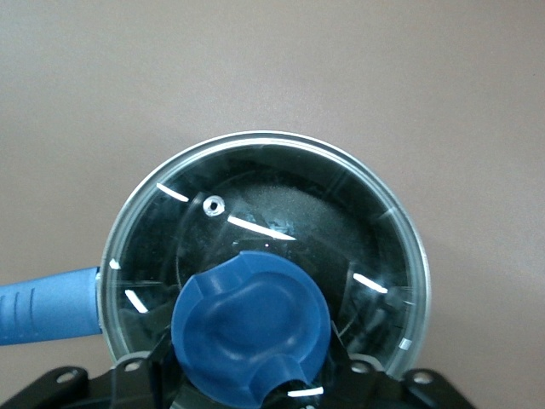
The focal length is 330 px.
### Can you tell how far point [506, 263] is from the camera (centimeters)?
25.3 cm

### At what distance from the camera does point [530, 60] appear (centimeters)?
24.9 cm

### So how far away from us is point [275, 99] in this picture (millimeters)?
256 mm

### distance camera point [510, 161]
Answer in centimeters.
25.1 cm

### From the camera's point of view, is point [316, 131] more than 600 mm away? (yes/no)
no

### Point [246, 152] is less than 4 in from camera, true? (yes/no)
no

